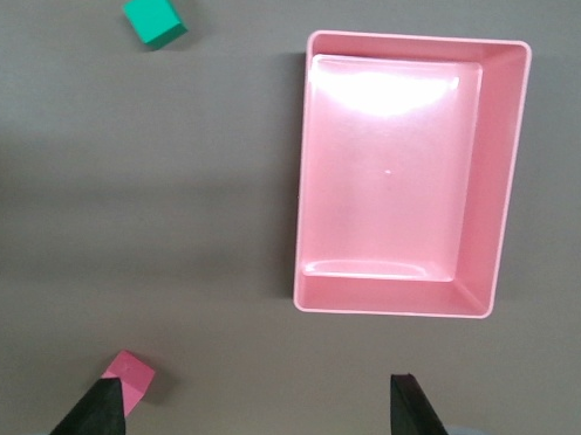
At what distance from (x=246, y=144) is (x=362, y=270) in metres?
0.24

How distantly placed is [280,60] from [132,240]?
31.6 cm

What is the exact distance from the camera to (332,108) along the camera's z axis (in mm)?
591

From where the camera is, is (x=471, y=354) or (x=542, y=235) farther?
(x=471, y=354)

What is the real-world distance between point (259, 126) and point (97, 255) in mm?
291

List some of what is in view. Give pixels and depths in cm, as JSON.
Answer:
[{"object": "pink bin", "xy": [501, 186], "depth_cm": 53.1}]

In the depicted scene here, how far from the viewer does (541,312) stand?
2.155 ft

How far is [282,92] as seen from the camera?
0.59m

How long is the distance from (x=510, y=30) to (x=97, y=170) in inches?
22.26

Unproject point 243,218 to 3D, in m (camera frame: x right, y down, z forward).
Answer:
(-0.065, 0.001, 0.623)

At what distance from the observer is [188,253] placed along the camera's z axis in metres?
0.63

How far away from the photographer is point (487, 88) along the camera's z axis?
56.7cm

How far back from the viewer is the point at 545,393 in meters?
0.69

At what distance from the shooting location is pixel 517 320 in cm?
66.0

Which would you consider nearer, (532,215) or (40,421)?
(532,215)

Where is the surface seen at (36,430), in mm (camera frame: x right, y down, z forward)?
(-397, 334, 700)

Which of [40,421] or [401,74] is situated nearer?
[401,74]

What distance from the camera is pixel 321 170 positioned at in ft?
2.00
